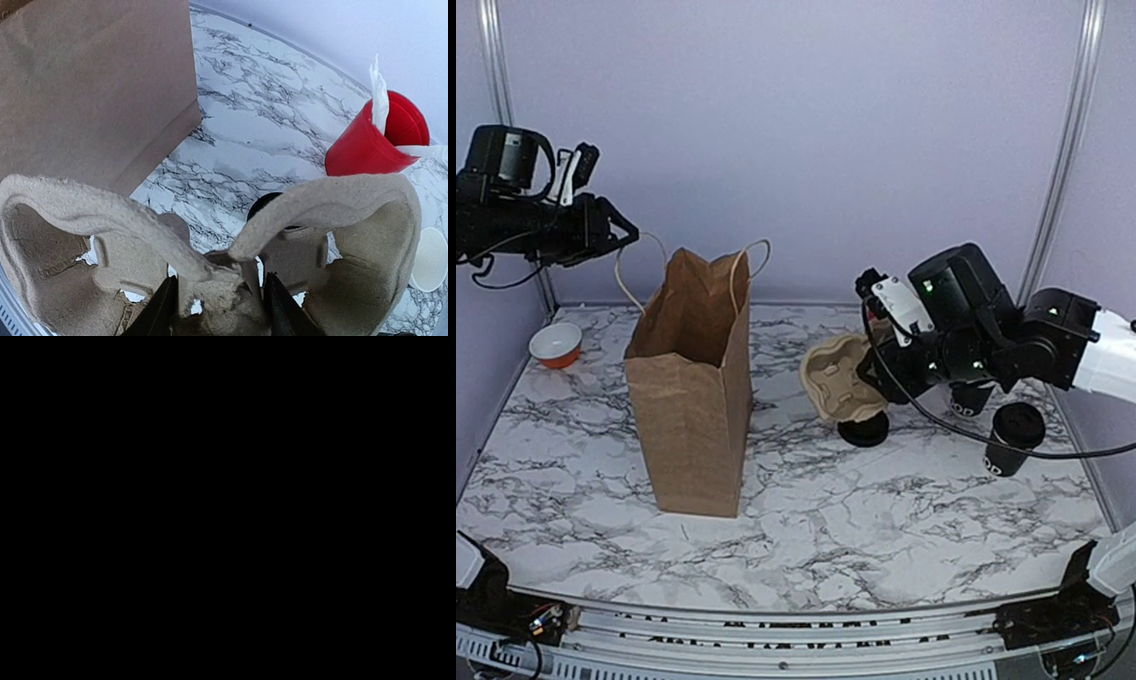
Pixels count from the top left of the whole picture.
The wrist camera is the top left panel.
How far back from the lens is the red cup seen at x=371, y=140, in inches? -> The red cup seen at x=371, y=140 sits 9.9 inches from the camera.
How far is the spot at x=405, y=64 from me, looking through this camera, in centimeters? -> From the lens, the spot at x=405, y=64 is about 36.9 centimeters away.
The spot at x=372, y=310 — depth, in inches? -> From the viewpoint of this photo, the spot at x=372, y=310 is 3.1 inches away.
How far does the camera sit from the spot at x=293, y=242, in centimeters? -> The spot at x=293, y=242 appears at a camera distance of 8.9 centimeters.
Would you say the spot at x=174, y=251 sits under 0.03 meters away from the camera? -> No
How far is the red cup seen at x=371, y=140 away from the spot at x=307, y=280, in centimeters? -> Measured in 3D, the distance from the red cup seen at x=371, y=140 to the spot at x=307, y=280 is 22.7 centimeters.
